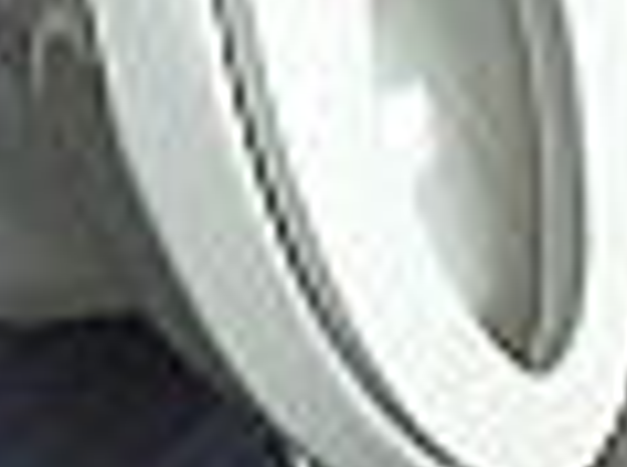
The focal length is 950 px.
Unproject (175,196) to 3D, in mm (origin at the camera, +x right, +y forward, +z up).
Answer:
(-54, 380, 15)

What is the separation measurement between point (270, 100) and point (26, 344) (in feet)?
1.69

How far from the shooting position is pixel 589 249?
0.54 m

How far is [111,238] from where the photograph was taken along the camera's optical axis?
439mm

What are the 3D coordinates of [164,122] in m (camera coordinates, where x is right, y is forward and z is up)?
(-0.056, 0.368, 0.043)

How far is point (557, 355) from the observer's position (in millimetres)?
527

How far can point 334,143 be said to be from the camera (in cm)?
38.2

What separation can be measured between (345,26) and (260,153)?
69mm

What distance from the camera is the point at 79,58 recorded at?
0.40 meters

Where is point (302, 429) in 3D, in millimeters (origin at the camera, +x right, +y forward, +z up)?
(-4, 445, -92)

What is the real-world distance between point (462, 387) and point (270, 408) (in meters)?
0.09

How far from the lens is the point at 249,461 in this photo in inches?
39.89

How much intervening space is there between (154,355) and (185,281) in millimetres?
526

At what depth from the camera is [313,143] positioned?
0.37 m

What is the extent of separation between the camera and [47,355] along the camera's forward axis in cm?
81.5

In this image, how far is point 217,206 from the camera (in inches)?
14.88
